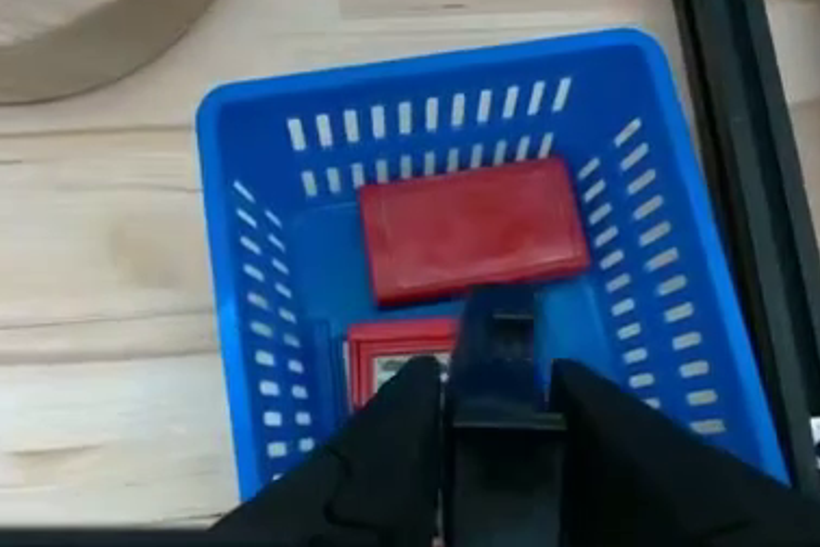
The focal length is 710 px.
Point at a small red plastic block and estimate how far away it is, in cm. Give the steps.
Position in the image: (465, 229)
Endpoints: (368, 247), (578, 215)
Size in pixels = sqrt((578 - 368)^2 + (247 - 215)^2) = 212 px
True size ≈ 6.3 cm
Distance = focal length * true size / size in pixels = 710 * 6.3 / 212 = 21.1 cm
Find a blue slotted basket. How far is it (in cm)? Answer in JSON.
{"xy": [315, 133], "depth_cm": 18.1}
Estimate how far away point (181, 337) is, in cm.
21.1
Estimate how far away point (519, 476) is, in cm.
8.2
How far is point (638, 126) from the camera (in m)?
0.186
